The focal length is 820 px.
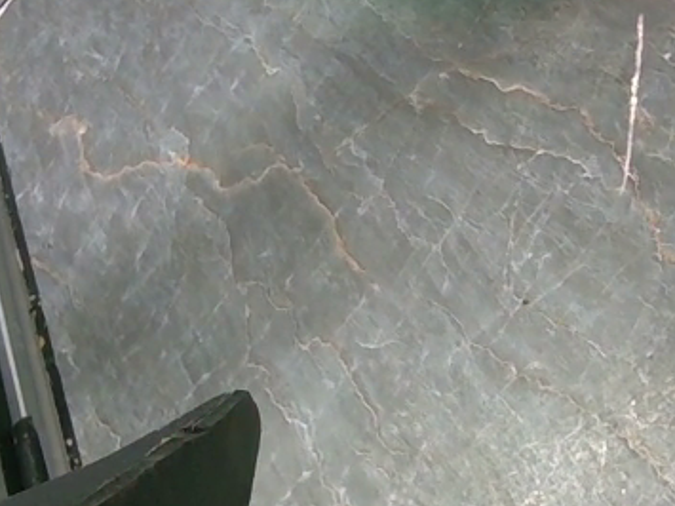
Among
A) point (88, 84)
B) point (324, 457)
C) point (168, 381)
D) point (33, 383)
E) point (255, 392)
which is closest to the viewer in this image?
point (324, 457)

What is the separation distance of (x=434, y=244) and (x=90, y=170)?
0.793 feet

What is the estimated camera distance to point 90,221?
48.1 centimetres

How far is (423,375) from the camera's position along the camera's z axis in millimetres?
317

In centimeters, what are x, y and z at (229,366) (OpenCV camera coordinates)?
(-4.7, 5.2, 38.5)

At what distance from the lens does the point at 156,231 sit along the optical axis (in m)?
0.44

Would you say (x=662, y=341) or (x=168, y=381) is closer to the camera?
(x=662, y=341)

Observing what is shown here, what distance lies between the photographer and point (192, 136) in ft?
1.46

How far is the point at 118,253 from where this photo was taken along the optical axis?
45.8 centimetres

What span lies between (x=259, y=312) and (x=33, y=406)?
16.1cm

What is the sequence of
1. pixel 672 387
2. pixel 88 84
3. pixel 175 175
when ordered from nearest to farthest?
pixel 672 387 → pixel 175 175 → pixel 88 84

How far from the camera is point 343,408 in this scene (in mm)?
337

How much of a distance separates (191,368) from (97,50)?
22.1 cm

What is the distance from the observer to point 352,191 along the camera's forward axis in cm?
36.6

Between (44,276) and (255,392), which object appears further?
(44,276)

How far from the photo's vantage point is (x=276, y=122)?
0.41 metres

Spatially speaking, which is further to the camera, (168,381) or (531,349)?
(168,381)

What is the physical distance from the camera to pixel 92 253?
18.58 inches

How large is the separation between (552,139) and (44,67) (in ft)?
1.19

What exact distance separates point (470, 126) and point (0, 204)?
32.8cm

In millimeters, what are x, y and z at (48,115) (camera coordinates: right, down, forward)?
(-167, -81, 538)

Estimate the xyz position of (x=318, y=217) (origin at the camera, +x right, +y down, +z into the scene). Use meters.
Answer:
(-0.007, -0.015, 0.375)

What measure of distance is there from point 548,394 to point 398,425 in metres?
0.07
